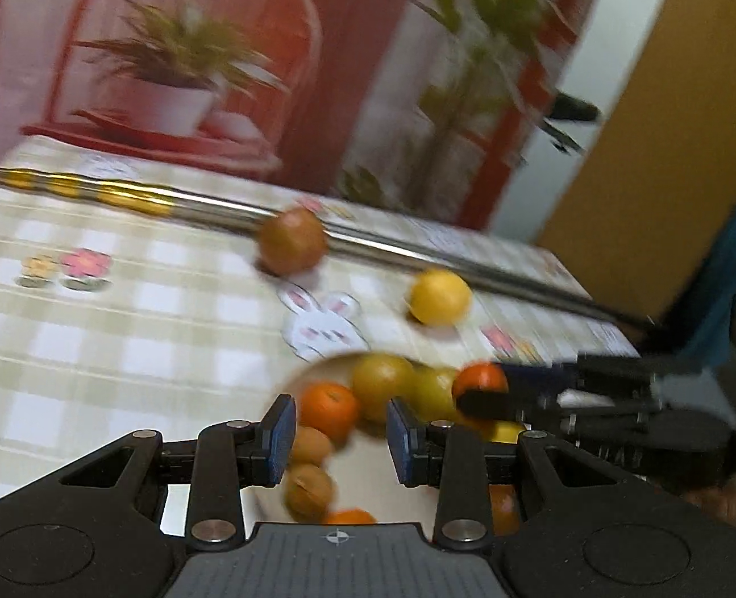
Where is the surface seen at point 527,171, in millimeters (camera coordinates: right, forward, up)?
(488, 1191, 384)

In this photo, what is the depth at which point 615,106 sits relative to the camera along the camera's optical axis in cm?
65.4

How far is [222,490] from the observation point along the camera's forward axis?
0.069 meters

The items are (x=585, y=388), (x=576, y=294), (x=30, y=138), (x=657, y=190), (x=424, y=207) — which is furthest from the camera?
(x=424, y=207)

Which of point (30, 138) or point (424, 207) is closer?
point (30, 138)

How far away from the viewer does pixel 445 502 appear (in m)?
0.069

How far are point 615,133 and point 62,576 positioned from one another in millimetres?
889

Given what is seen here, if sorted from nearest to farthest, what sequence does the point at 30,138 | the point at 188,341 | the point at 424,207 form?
the point at 188,341, the point at 30,138, the point at 424,207

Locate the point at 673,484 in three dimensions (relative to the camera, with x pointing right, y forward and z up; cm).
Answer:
(13.2, 13.4, -7.8)

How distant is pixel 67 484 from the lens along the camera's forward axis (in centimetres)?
6.4

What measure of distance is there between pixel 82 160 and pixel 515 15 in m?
0.768

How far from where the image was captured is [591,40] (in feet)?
3.539

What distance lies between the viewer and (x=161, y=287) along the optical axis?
307mm

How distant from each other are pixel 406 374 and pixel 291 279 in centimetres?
15.9

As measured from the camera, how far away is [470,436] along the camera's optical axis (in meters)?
0.098

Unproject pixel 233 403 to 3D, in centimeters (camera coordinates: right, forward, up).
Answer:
(-8.5, 25.5, -6.6)

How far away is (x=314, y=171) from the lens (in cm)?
75.4

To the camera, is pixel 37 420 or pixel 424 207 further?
pixel 424 207

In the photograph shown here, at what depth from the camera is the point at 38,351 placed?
212 mm

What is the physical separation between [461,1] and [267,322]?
0.658 metres

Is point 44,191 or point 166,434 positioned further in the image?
point 44,191

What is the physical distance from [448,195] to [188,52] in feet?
1.892

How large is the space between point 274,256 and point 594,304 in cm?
50.5
